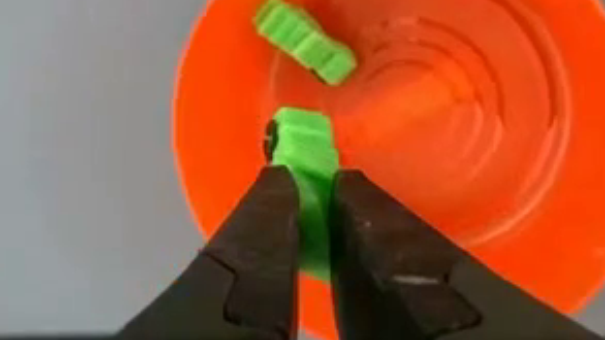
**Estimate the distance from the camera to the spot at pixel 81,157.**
248 mm

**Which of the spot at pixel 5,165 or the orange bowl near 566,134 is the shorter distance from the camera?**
The orange bowl near 566,134

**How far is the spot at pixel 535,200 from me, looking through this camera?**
200 mm

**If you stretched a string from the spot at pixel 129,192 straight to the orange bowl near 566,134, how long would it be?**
149 mm

